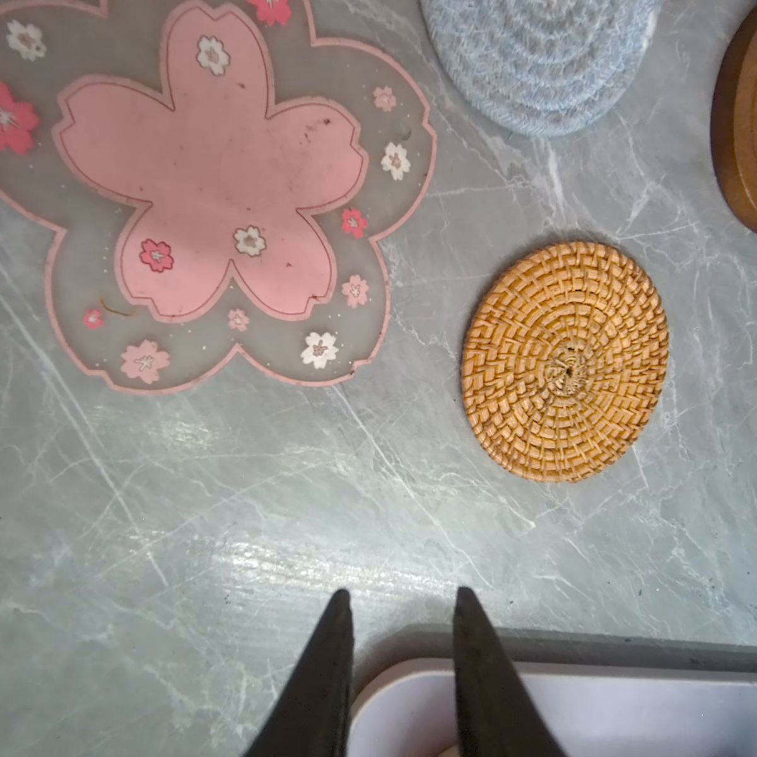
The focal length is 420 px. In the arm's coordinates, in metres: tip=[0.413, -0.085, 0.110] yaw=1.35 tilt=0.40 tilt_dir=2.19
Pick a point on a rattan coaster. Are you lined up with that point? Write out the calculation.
Rattan coaster: at (564, 364)
Going straight down, the gripper lands at: (347, 458)
Offset right in the picture ≈ 0.100 m
Offset up in the picture ≈ 0.036 m
Picture right, in the arm's axes = (cos(yaw), sin(yaw)) = (cos(1.35), sin(1.35)) = (0.219, 0.976)
Picture up, in the arm's axes = (-sin(yaw), cos(yaw)) = (-0.976, 0.219)
Move = offset right × picture right + offset up × picture up = 0.100 × (0.219, 0.976) + 0.036 × (-0.976, 0.219) = (-0.013, 0.105) m
Target = tip + move = (0.413, -0.085) + (-0.013, 0.105) = (0.400, 0.020) m
Length of the move = √((-0.013)² + 0.105²) = 0.106 m
Lined up (within 0.02 m)? 0.106 ≥ 0.02, so no
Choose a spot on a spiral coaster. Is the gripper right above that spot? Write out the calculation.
Spiral coaster: at (539, 61)
Going straight down, the gripper lands at: (347, 458)
Offset right in the picture ≈ 0.077 m
Offset up in the picture ≈ 0.150 m
Picture right, in the arm's axes = (cos(yaw), sin(yaw)) = (cos(1.35), sin(1.35)) = (0.219, 0.976)
Picture up, in the arm's axes = (-sin(yaw), cos(yaw)) = (-0.976, 0.219)
Move = offset right × picture right + offset up × picture up = 0.077 × (0.219, 0.976) + 0.150 × (-0.976, 0.219) = (-0.130, 0.108) m
Target = tip + move = (0.413, -0.085) + (-0.130, 0.108) = (0.283, 0.023) m
Length of the move = √((-0.130)² + 0.108²) = 0.169 m
Lined up (within 0.02 m)? 0.169 ≥ 0.02, so no
